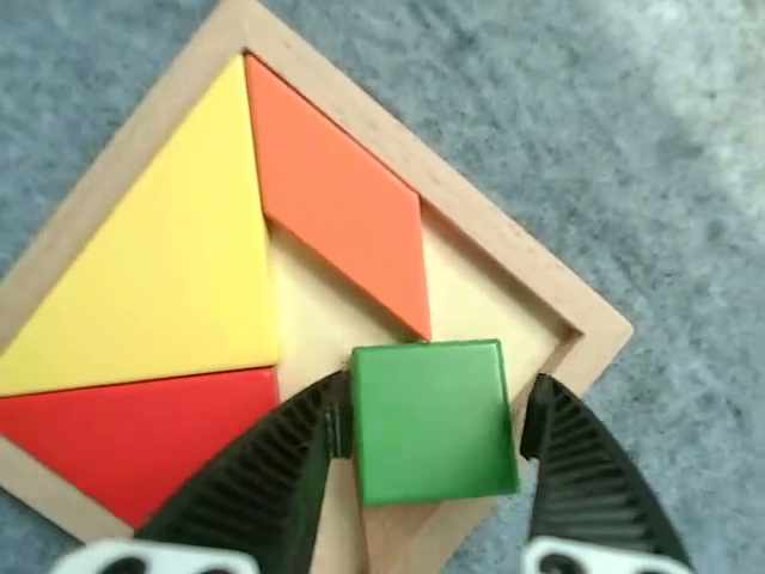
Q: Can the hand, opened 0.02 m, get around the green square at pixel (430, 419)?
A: no
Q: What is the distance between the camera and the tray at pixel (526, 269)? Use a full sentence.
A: From the viewpoint of this photo, the tray at pixel (526, 269) is 0.128 m away.
